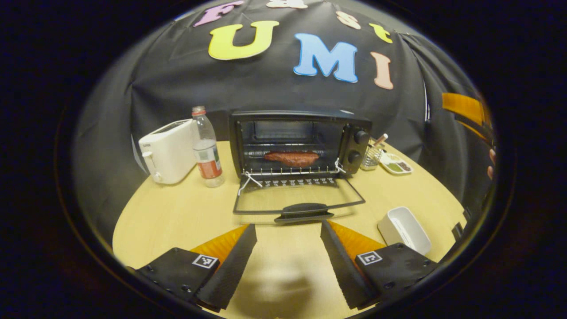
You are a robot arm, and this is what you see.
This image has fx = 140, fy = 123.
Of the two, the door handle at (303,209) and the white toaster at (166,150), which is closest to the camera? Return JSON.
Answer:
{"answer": "door handle"}
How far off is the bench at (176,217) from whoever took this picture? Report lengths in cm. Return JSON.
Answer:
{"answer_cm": 24.7}
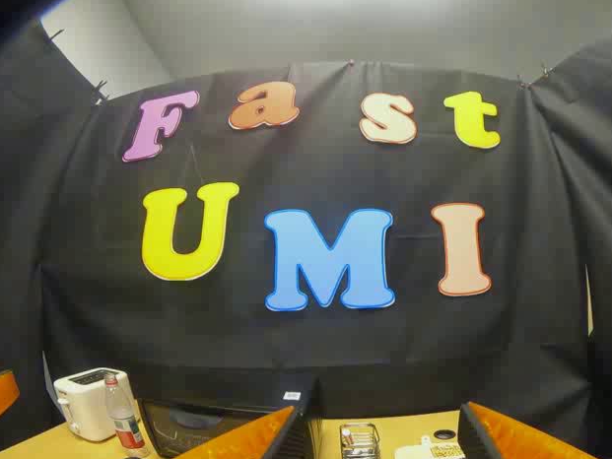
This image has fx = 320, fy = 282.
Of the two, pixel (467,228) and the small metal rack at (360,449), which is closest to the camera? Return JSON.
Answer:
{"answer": "small metal rack at (360,449)"}
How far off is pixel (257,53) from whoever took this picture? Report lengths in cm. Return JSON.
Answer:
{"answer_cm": 130.2}
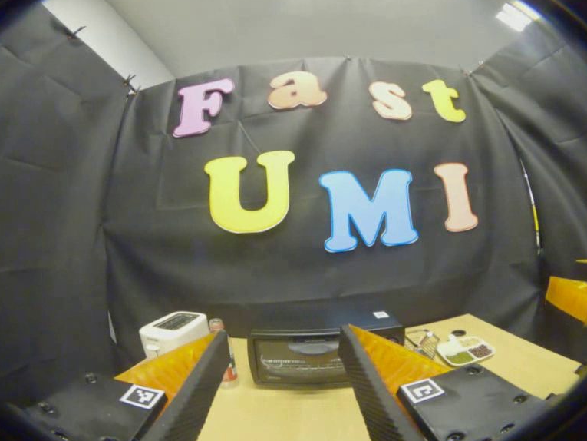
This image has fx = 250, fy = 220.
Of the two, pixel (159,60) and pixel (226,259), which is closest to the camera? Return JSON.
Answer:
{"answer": "pixel (226,259)"}
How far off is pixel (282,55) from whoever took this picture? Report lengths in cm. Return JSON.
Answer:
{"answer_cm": 202.9}
